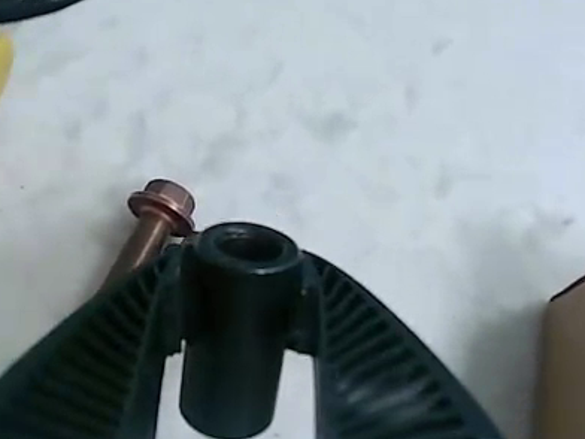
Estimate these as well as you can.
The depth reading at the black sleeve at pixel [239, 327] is 127 millimetres.
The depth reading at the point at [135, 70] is 224 millimetres.
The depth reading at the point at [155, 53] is 230 millimetres.
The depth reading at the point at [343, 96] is 242 millimetres.
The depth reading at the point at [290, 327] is 131 millimetres.
